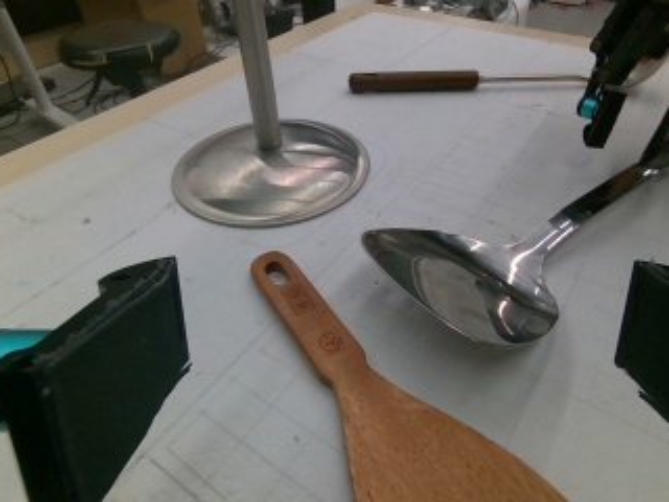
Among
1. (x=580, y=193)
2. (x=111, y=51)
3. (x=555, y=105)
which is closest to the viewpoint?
(x=580, y=193)

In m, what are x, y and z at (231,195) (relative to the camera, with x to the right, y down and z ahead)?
(-0.071, -0.038, 0.318)

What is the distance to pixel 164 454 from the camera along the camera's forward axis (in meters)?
0.192

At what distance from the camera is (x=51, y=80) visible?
2105 millimetres

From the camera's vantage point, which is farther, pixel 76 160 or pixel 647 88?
pixel 647 88

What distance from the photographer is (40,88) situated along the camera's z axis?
1741 millimetres

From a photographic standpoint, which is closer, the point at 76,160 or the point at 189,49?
the point at 76,160

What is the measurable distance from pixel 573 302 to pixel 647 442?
0.078 m

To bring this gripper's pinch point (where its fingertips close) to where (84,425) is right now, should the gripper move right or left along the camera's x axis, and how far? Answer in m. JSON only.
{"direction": "left", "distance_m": 0.048}

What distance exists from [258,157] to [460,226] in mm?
160

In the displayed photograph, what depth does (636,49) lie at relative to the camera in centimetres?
28.4

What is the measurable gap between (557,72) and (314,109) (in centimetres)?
26.7

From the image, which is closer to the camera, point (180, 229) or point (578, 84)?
point (180, 229)

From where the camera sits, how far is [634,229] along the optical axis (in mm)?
282

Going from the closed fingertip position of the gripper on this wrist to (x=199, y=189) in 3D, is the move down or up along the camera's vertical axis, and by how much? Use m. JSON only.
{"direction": "up", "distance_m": 0.051}

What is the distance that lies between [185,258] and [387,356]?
0.457 feet

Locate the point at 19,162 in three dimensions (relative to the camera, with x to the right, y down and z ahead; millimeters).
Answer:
(-261, -74, 388)

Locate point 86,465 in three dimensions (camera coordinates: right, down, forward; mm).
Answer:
(-32, 28, 61)

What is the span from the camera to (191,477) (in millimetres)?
184

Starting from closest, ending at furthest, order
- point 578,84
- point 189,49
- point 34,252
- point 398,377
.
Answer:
point 398,377 → point 34,252 → point 578,84 → point 189,49

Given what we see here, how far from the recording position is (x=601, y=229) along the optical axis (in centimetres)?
28.3

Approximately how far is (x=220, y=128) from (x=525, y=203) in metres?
0.260

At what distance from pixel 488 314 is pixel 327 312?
80 millimetres

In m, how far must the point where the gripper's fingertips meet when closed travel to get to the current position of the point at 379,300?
0.137

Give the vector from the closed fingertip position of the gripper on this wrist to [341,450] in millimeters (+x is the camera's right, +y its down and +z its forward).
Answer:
(-12, 76, 76)

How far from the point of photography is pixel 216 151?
14.14 inches

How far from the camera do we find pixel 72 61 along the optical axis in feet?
3.891
